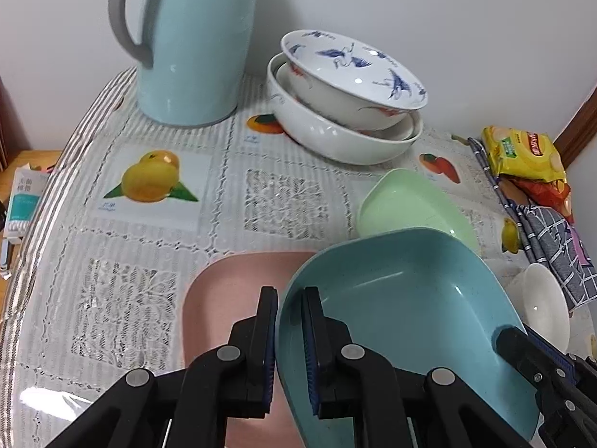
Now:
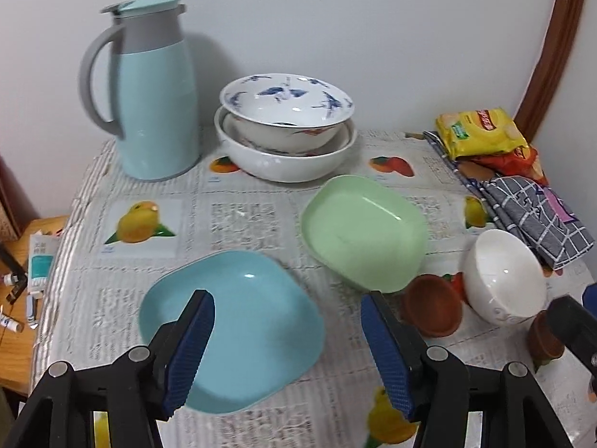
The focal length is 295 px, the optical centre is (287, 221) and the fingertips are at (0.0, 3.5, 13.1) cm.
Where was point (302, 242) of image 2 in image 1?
[354, 238]
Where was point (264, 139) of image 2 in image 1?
[324, 105]
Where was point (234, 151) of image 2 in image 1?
[288, 110]
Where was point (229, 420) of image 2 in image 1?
out of view
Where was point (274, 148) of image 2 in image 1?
[334, 118]
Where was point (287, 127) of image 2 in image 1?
[360, 98]
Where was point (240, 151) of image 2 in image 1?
[296, 111]
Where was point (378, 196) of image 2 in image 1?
[434, 200]
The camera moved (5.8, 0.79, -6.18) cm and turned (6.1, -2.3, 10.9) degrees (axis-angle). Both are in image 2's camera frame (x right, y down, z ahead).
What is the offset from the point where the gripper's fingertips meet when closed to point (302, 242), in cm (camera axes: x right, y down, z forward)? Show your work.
Same point in image 1: (354, 238)
Lens distortion: small
Corrected for the turn = (354, 238) rotated by (-6.1, 2.3, -10.9) degrees = (372, 256)
Disparity in x = 372 - 302 = 70 px
Pixels from centre = 372 - 287 = 85 px
Depth = (focal length * move right - pixels from centre * move ahead) / disparity = (295 * 5.8 - 85 * (-6.18)) / 70 = (1711 - (-525.3)) / 70 = 2236.3 / 70 = 31.9 cm
Right of the camera = (x - centre x) * depth / focal length = (302 - 287) * 31.9 / 295 = 1.6 cm
Down from the camera = (y - centre y) * depth / focal length = (242 - 221) * 31.9 / 295 = 2.3 cm
From the fingertips = (right, down, depth) - fingertips = (1.6, 2.3, 31.9) - (0.0, 3.5, 13.1) = (1.6, -1.2, 18.8) cm
Between the fingers? no
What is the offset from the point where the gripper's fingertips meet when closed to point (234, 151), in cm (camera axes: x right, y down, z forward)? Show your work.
Same point in image 1: (288, 110)
Lens distortion: small
Corrected for the turn = (288, 110) rotated by (-6.1, 2.3, -10.9) degrees = (282, 145)
Disparity in x = 282 - 234 = 48 px
Pixels from centre = 282 - 287 = -5 px
Depth = (focal length * move right - pixels from centre * move ahead) / disparity = (295 * 5.8 - (-5) * (-6.18)) / 48 = (1711 - 30.9) / 48 = 1680.1 / 48 = 35.0 cm
Right of the camera ~ -6.5 cm
Down from the camera ~ -8.6 cm
From the fingertips = (right, down, depth) - fingertips = (-6.5, -8.6, 35.0) - (0.0, 3.5, 13.1) = (-6.5, -12.1, 21.9) cm
Between the fingers? no
